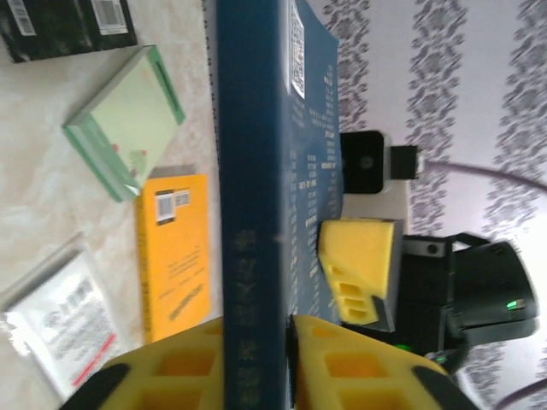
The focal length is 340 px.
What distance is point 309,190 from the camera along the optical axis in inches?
4.68

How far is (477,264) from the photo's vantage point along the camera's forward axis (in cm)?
24.2

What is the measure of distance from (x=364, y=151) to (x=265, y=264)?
0.177 metres

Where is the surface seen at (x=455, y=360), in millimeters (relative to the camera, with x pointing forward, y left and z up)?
(255, -144, -117)

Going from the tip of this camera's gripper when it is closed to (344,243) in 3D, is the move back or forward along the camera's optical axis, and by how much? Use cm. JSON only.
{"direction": "forward", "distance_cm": 4.5}

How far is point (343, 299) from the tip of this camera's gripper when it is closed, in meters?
0.071

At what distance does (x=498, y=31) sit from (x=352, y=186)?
0.442 metres

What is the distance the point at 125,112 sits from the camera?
317 millimetres

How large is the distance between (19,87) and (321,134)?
8.79 inches

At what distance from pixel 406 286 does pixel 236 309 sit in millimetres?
152

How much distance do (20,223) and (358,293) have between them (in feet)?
0.770

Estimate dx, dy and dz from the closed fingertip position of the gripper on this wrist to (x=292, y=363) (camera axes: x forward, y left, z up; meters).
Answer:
(-0.022, -0.005, 0.001)

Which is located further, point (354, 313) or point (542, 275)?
point (542, 275)

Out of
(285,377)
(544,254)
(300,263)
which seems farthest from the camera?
(544,254)

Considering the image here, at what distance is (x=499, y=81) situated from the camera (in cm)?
49.4

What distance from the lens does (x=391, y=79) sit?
0.531m

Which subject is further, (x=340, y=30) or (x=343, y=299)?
(x=340, y=30)

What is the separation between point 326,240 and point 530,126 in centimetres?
54.0

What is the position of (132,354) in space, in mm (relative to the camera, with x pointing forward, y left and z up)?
(67, 27, -30)

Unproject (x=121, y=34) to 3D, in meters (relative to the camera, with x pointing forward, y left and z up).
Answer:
(0.311, 0.136, 0.162)

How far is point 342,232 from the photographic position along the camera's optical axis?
140 millimetres

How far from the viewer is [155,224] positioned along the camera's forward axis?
37.2cm

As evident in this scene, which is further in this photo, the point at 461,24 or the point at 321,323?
the point at 461,24

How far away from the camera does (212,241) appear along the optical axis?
51.6 cm

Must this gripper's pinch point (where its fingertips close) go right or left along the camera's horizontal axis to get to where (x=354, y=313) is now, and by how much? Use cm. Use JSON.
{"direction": "right", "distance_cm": 4.1}

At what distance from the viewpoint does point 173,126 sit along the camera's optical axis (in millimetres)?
398

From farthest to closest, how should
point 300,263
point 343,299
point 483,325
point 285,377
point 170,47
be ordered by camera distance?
point 170,47
point 483,325
point 343,299
point 300,263
point 285,377
